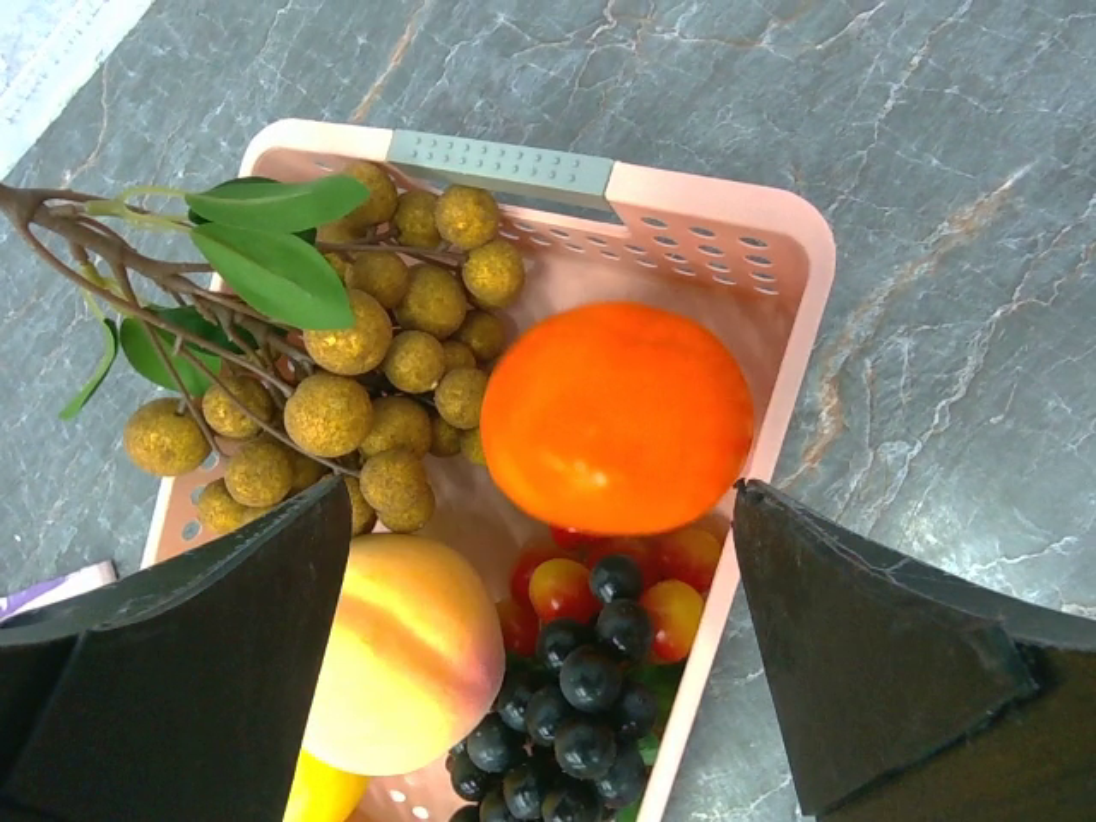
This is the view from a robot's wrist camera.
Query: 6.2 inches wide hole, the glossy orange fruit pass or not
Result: Yes
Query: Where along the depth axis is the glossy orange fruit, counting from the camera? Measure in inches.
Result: 7.5 inches
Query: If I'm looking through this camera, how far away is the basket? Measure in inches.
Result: 7.9 inches
